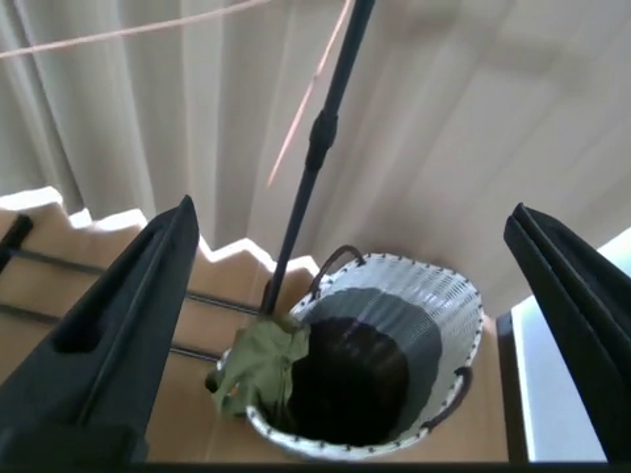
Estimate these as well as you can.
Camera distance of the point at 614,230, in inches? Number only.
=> 39.1
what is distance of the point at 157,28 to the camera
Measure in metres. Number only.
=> 0.752
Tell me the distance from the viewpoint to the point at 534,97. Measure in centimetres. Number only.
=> 80.4
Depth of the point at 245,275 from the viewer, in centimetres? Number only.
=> 121.8
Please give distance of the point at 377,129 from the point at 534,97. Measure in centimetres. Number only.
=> 30.8
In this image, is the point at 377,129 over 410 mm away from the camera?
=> yes
